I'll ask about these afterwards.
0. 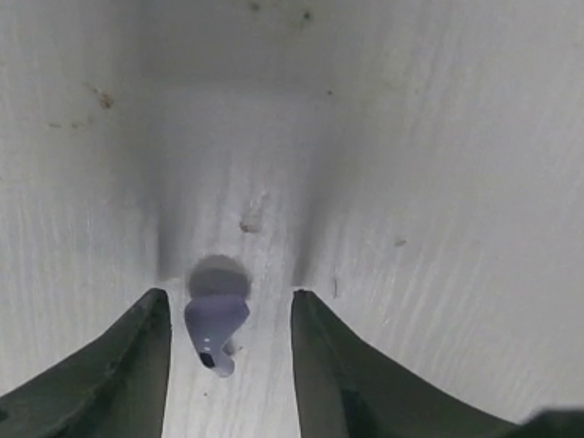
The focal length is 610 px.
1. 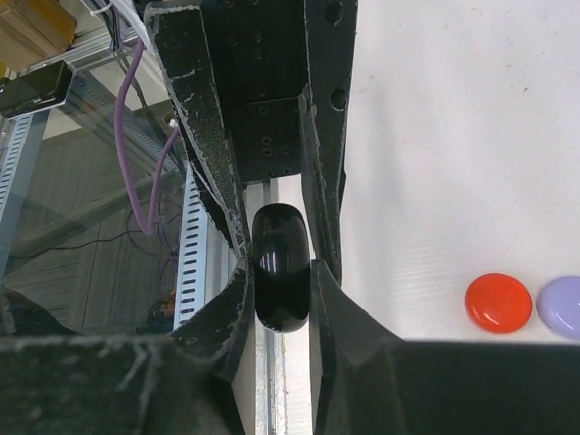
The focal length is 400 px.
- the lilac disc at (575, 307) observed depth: 0.294 m
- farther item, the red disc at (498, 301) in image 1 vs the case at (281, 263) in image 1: the red disc
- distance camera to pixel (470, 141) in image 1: 0.398 m
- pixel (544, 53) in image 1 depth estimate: 0.409 m
